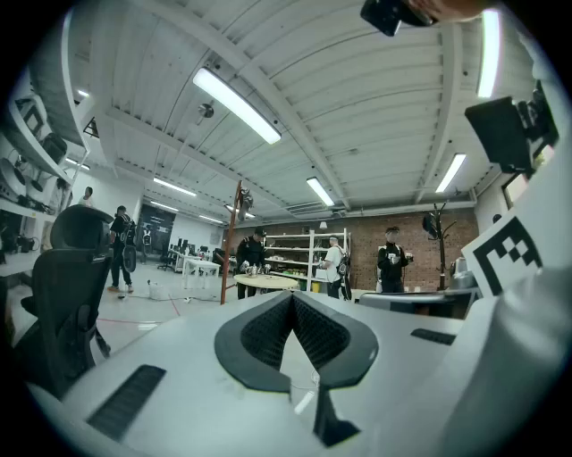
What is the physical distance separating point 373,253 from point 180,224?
6.711 meters

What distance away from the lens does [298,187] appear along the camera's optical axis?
315.4cm

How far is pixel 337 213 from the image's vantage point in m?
3.674

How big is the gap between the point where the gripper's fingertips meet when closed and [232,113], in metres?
2.126

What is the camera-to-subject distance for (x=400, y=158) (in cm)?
165.4

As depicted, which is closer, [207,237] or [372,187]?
[372,187]

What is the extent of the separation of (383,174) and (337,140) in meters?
1.224

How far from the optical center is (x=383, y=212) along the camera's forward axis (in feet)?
10.069

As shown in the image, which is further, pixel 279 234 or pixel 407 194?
pixel 279 234

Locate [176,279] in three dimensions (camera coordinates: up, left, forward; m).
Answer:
(-1.524, 3.266, 3.200)

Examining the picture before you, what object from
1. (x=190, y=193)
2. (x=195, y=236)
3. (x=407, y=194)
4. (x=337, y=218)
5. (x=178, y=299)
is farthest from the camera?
(x=195, y=236)

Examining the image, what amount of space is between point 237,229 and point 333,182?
4830 mm

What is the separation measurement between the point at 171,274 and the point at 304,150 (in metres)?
5.237

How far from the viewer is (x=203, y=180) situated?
3.098m

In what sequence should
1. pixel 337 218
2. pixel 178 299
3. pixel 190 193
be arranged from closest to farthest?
pixel 178 299
pixel 190 193
pixel 337 218

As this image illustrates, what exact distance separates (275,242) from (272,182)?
240.9cm

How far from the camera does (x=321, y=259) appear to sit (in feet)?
11.085

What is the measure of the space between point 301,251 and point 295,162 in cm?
271.6

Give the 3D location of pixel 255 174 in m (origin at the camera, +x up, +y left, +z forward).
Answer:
(1.179, 0.691, 2.778)

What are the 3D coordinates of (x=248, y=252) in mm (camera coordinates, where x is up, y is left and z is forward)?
(-387, 635, 2137)

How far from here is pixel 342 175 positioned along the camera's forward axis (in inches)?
95.95

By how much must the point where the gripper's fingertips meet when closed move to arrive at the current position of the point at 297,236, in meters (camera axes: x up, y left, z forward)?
(-0.173, -0.295, 3.871)

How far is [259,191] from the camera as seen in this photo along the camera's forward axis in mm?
3297

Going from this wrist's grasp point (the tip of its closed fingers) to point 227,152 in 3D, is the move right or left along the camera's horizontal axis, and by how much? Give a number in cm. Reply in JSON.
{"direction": "left", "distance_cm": 107.2}

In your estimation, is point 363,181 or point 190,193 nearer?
point 363,181

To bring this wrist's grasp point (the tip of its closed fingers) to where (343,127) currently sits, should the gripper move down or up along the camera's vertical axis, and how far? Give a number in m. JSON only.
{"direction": "up", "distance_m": 1.375}

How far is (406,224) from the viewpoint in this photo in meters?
2.835
